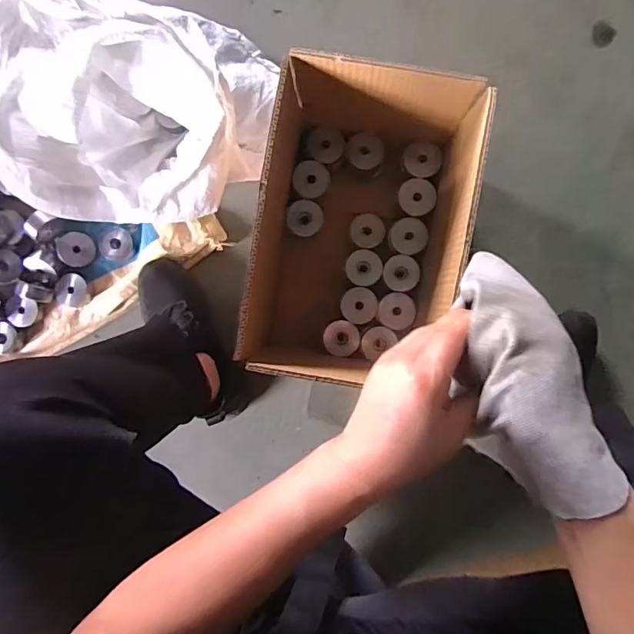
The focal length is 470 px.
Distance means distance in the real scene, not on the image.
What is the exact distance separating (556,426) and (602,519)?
57 millimetres

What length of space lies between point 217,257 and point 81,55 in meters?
0.301

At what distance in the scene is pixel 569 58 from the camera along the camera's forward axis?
25.69 inches

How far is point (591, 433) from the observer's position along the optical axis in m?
0.269

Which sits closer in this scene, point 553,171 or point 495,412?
point 495,412

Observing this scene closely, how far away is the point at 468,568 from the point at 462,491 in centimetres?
10.8

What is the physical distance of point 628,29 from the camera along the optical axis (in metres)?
0.655

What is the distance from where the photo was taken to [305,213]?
0.604 meters

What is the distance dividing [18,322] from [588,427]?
2.393ft

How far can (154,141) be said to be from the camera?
0.693 meters

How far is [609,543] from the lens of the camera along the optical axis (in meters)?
0.258

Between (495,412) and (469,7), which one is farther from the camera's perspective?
(469,7)

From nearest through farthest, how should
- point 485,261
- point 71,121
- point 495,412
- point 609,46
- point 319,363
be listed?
point 495,412 → point 485,261 → point 71,121 → point 319,363 → point 609,46

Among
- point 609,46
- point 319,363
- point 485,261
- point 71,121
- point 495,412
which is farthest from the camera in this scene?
point 609,46

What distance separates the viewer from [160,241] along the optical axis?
0.664 metres

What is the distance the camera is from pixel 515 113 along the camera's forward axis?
25.03 inches

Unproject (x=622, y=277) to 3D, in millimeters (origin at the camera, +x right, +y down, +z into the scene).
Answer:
(433, -56, 660)

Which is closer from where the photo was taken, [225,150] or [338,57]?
[338,57]

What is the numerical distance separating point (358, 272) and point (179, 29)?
330 millimetres

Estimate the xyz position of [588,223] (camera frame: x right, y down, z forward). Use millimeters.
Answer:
(387, -133, 664)

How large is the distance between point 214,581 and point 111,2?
1.575ft

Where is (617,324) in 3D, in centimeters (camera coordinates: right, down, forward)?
(42.8, 1.0, 66.4)

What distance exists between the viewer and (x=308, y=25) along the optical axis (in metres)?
0.677
